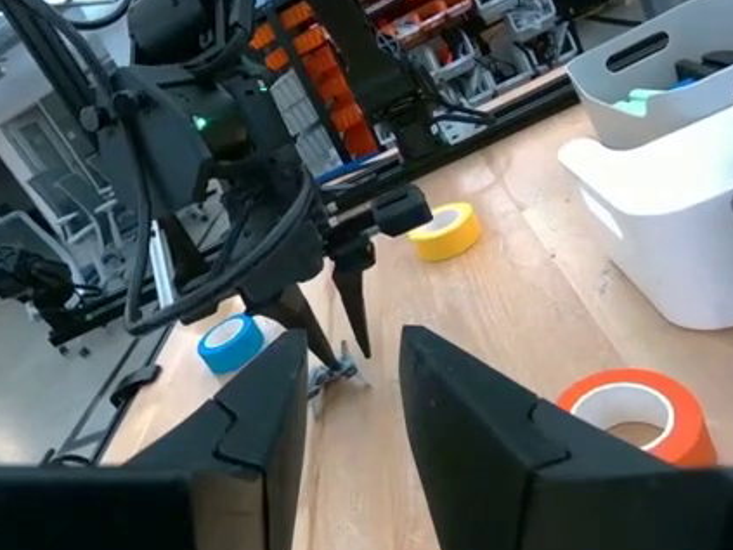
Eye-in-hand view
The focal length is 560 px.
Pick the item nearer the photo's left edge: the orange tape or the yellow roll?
The yellow roll

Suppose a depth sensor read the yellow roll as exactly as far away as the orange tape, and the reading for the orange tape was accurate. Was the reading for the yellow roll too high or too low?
Too low

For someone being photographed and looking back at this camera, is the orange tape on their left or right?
Left

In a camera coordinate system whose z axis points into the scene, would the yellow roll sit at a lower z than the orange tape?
No

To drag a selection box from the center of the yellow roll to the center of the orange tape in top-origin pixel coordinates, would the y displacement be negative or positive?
Positive

